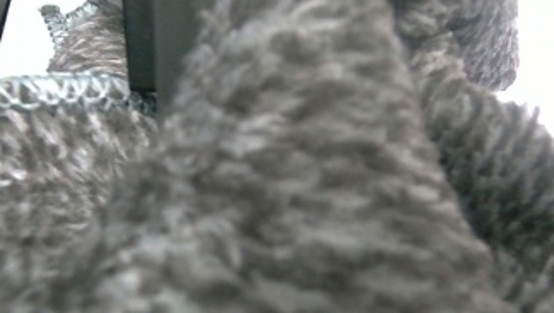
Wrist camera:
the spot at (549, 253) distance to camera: 0.048 m.
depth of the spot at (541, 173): 0.047 m.
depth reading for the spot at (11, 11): 0.157 m.
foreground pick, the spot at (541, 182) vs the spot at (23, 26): The spot at (541, 182).
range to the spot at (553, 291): 0.046 m.
